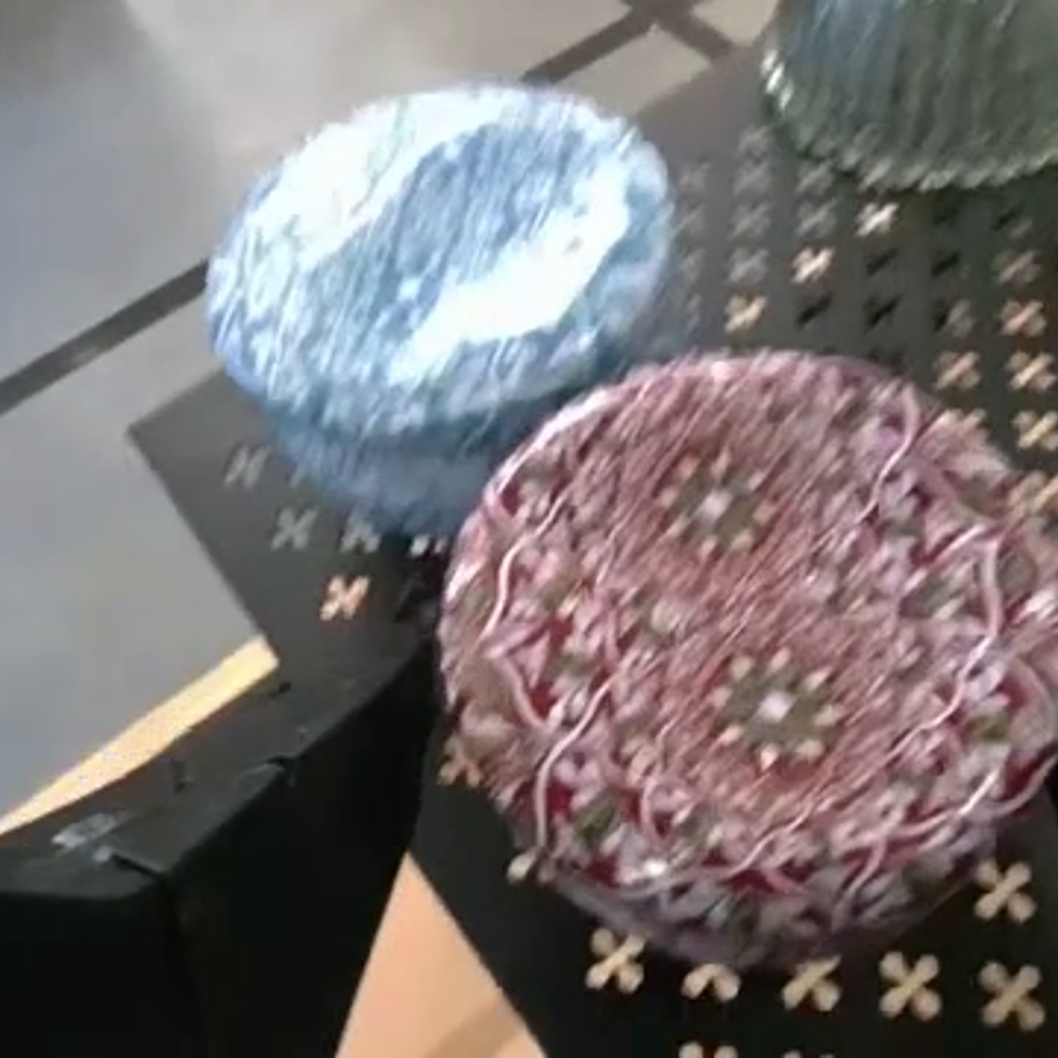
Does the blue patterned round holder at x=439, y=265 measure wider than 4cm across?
Yes

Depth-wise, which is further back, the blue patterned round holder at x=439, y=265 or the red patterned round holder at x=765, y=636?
The blue patterned round holder

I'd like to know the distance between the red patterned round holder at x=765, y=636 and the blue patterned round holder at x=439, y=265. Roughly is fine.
About 2in

